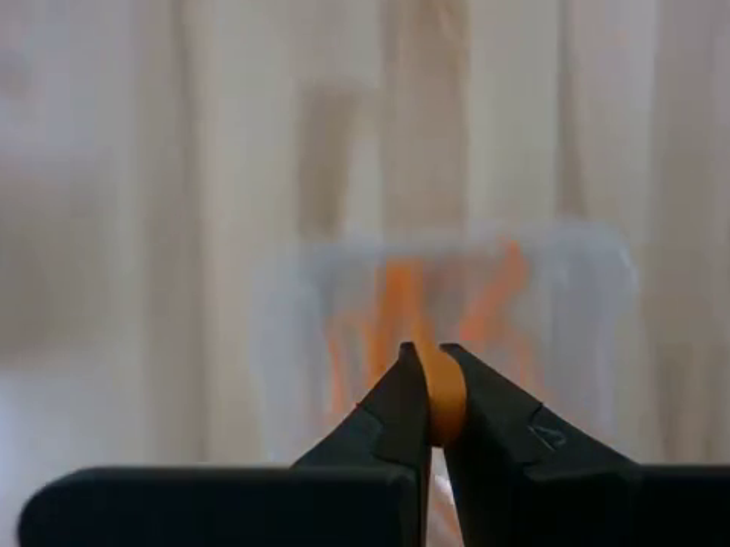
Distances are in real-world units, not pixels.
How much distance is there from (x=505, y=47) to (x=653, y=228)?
118 millimetres

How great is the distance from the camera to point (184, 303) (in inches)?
10.64

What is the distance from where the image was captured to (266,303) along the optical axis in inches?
10.47

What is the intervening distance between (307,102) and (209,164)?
6.1cm

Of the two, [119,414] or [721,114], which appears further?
[119,414]

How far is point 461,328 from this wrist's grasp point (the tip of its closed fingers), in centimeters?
15.1

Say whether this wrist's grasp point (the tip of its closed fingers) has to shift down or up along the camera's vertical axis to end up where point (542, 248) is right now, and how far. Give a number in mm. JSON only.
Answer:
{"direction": "up", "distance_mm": 33}

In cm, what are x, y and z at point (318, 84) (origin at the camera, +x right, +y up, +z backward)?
(-2.3, 9.7, -25.5)

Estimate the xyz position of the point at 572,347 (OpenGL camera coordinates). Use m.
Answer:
(0.109, -0.039, -0.251)

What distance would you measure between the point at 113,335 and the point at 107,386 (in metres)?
0.029

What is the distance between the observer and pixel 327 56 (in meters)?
0.253

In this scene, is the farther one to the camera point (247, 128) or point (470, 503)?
point (247, 128)

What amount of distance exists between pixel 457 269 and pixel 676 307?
115 millimetres

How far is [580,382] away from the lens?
0.828ft

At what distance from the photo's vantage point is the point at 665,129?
239 mm

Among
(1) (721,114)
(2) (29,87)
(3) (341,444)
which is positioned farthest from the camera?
(2) (29,87)

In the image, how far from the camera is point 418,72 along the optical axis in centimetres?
24.9

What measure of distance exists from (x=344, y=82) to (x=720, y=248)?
210 millimetres

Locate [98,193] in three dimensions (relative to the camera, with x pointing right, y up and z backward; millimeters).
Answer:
(-142, 43, -270)

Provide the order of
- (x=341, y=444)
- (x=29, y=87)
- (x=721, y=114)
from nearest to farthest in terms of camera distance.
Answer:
(x=341, y=444), (x=721, y=114), (x=29, y=87)

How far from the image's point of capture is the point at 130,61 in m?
0.263

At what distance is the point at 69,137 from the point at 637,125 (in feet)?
0.971

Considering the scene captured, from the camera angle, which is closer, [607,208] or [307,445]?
[607,208]

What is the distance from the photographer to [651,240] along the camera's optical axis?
0.799 feet

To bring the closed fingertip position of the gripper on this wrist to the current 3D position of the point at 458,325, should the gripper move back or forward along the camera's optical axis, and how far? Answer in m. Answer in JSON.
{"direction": "forward", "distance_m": 0.147}

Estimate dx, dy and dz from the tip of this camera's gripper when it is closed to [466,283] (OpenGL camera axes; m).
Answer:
(0.037, 0.015, -0.145)

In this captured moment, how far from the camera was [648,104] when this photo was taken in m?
0.239
